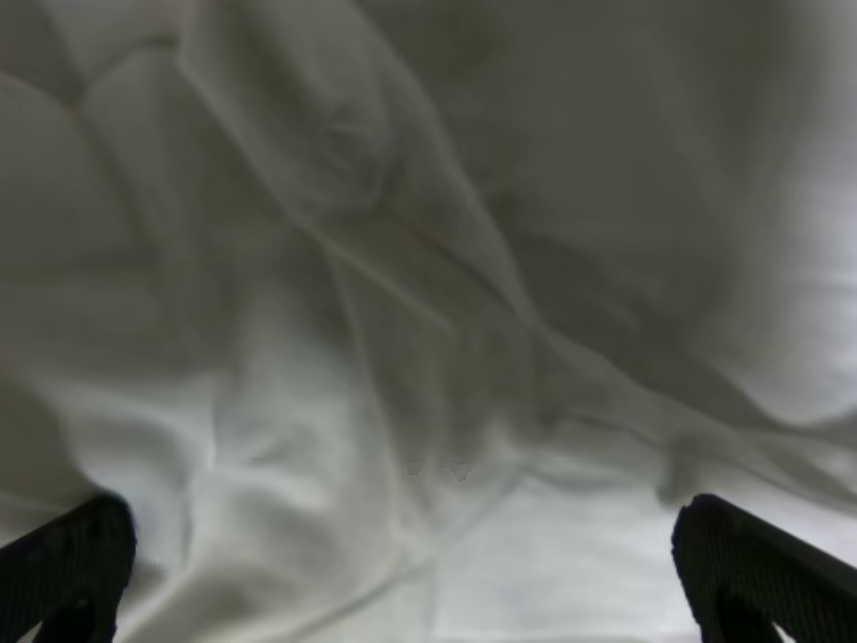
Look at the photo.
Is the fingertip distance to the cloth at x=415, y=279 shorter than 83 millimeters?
yep
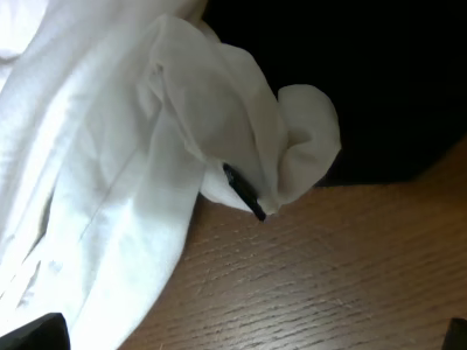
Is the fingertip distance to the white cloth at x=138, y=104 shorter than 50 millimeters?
nope
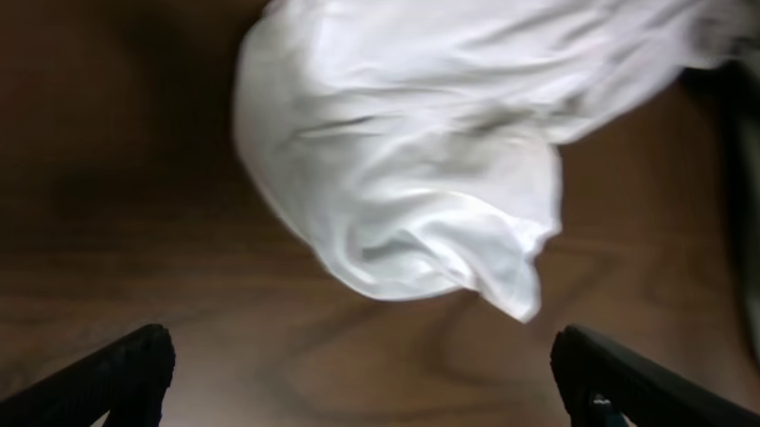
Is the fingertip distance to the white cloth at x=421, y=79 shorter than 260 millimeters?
yep
